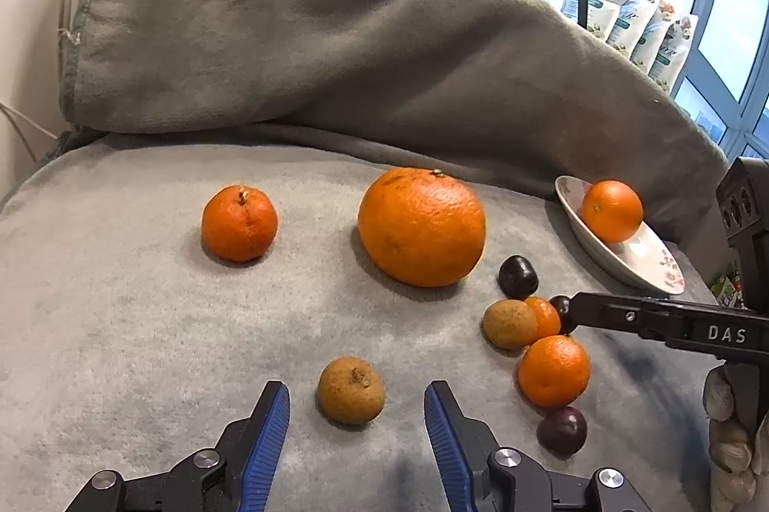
width across the brown longan: 2.6 cm
est. distance the mandarin at x=239, y=224 to the brown longan at x=351, y=390: 9.9 cm
distance camera to the brown longan: 12.8 cm
depth of the bunched grey blanket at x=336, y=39: 21.1 cm
the mandarin distance from viewpoint: 16.9 cm
